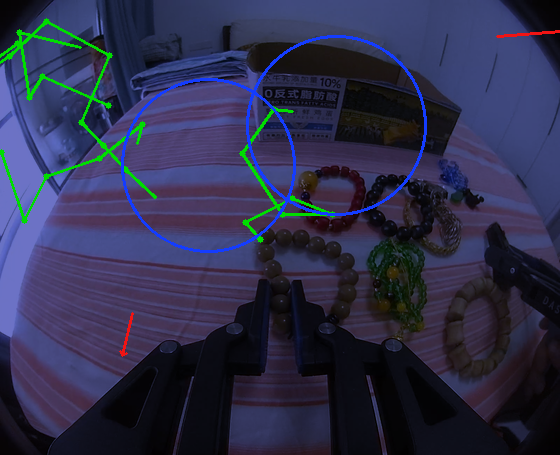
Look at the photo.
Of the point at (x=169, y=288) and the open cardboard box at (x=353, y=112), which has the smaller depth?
the point at (x=169, y=288)

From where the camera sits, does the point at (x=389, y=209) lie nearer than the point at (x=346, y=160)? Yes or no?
yes

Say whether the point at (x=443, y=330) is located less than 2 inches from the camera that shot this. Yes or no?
no

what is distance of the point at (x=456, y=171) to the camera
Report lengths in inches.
8.3 inches

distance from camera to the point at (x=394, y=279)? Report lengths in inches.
4.5 inches

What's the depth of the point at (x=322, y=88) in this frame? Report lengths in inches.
6.9 inches

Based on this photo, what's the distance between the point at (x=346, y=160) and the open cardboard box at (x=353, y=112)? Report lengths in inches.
2.2 inches

